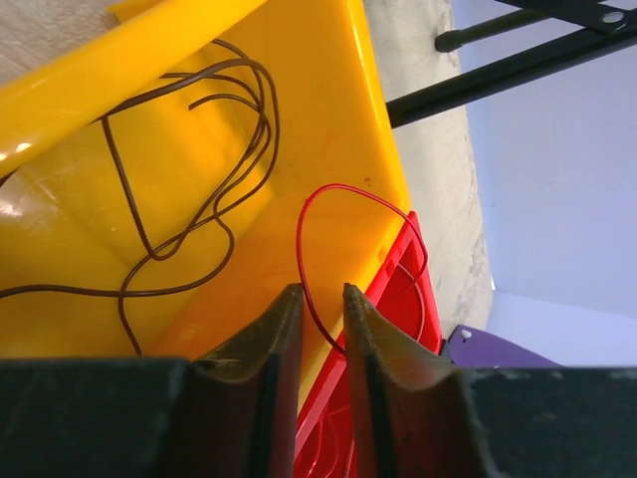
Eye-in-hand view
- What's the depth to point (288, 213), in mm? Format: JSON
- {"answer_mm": 203}
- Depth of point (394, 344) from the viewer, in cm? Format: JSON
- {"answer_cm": 8.7}
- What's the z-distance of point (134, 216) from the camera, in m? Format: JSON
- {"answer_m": 0.151}
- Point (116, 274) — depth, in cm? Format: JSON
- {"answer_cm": 15.1}
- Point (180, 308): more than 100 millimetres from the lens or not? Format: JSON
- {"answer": true}
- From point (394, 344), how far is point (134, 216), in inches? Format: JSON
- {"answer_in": 4.5}
